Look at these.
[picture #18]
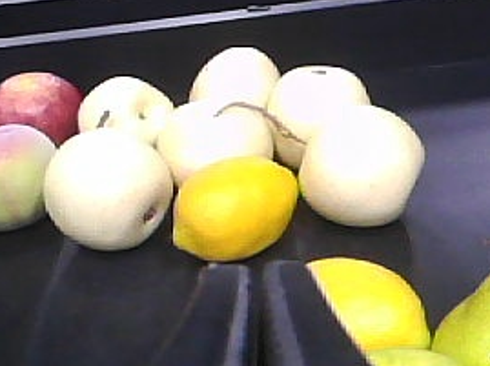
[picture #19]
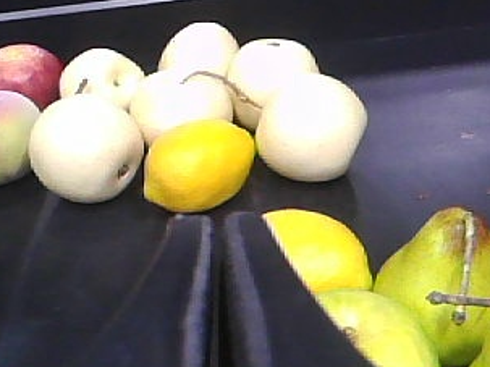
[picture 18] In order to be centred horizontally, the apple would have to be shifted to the right.
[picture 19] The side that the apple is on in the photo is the left.
